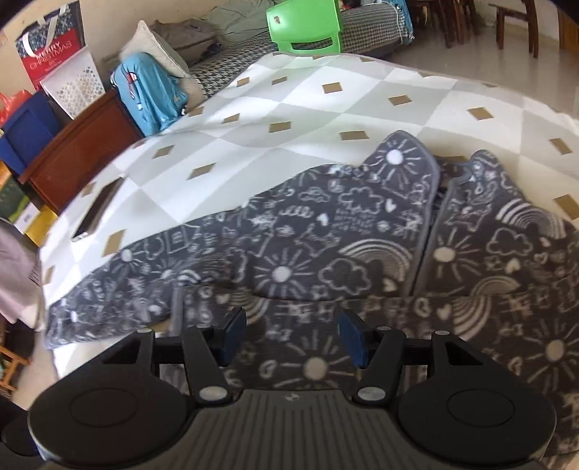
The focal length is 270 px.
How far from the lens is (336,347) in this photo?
0.189 m

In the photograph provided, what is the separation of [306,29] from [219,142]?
0.567m

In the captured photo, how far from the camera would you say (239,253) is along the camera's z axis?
10.24 inches

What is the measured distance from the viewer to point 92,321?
10.89 inches

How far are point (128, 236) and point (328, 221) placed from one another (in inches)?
11.72

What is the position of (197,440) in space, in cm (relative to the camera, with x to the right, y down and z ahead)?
(-1.8, 3.7, 4.1)

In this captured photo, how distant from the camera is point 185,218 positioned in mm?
342

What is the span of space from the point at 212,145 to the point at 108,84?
27.96 inches

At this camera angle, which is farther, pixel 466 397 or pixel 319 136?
pixel 319 136

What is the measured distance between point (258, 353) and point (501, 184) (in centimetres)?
26.1

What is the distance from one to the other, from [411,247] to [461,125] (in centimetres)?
30.5

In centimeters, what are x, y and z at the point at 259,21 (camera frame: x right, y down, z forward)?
(-17.1, -123.5, 104.7)

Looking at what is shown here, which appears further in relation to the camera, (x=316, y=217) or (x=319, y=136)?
(x=319, y=136)

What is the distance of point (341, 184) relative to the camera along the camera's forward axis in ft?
0.837

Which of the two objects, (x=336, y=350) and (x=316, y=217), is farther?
(x=316, y=217)

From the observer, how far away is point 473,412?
0.141 ft

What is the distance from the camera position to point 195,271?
0.806 ft

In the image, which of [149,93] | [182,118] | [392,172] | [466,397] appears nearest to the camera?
[466,397]

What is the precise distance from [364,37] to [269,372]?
1498 mm

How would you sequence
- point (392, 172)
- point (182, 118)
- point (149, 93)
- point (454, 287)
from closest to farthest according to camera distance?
point (454, 287), point (392, 172), point (149, 93), point (182, 118)

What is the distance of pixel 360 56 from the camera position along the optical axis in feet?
1.954

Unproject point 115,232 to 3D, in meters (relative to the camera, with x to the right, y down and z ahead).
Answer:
(-0.286, -0.031, 0.373)

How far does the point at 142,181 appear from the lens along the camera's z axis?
45.0 cm
